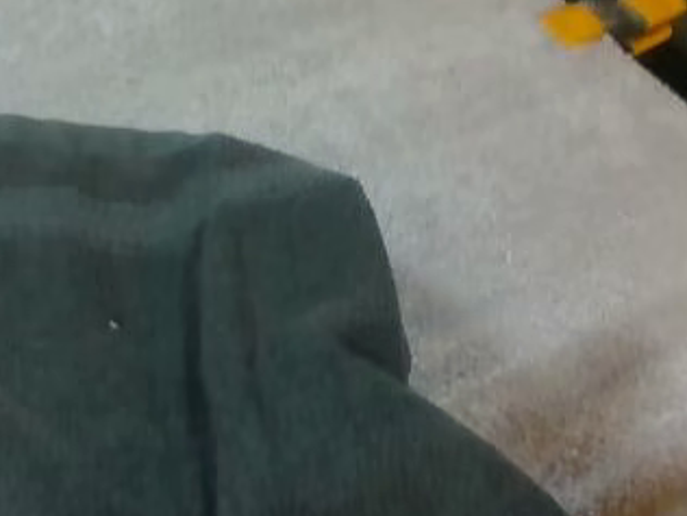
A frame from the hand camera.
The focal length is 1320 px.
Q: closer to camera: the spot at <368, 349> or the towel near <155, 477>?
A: towel near <155, 477>
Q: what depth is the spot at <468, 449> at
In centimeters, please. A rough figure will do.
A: 48
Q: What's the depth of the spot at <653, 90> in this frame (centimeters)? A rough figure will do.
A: 67
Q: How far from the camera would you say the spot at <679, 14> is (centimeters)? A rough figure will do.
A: 74
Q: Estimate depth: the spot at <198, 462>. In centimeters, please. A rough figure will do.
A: 44
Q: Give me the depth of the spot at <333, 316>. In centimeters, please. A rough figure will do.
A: 50
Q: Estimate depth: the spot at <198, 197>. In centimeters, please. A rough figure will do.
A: 52
